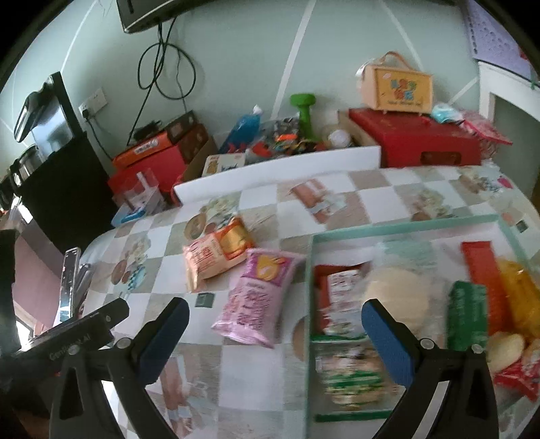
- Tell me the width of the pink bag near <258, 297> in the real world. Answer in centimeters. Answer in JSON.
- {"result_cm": 5.0}
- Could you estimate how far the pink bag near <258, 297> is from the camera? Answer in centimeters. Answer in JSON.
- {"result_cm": 18.0}
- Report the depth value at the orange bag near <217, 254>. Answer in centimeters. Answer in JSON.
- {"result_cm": 23.1}
